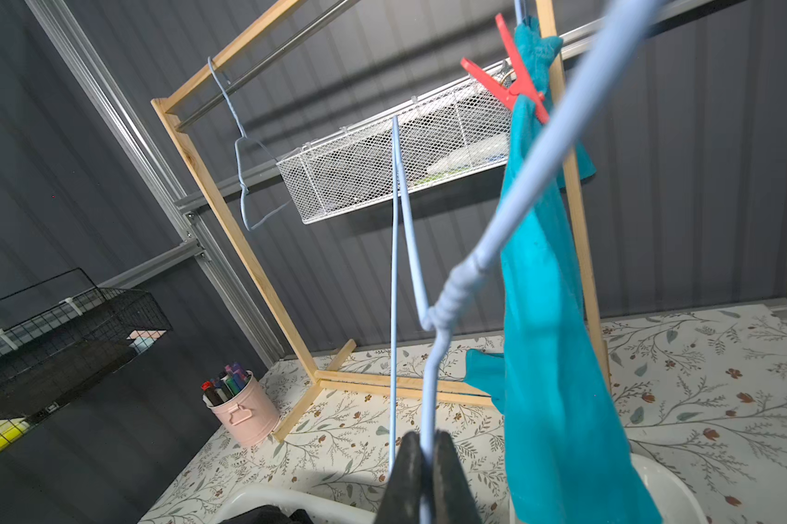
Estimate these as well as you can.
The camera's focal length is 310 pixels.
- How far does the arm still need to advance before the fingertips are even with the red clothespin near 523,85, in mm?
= 132
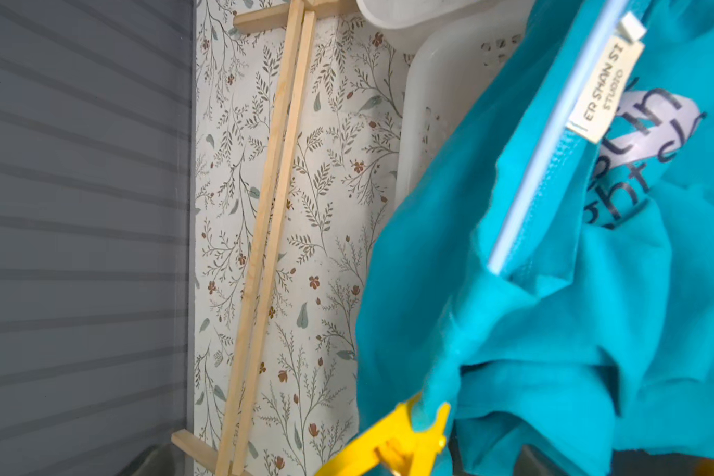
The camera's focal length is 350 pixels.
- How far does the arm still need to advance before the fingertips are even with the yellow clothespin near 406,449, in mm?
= 8
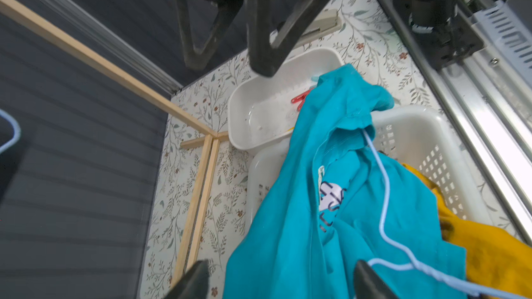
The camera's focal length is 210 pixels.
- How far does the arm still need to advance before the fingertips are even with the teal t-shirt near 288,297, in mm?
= 35
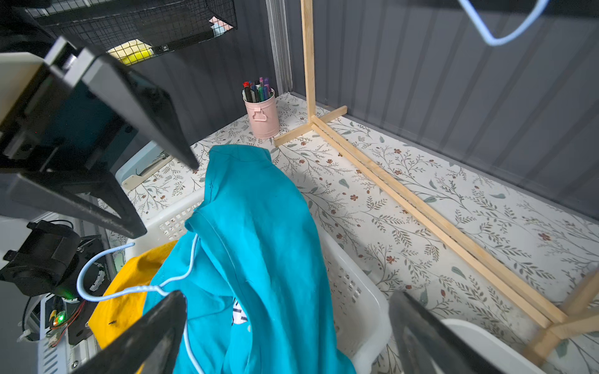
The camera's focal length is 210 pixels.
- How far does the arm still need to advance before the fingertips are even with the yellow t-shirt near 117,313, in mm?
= 97
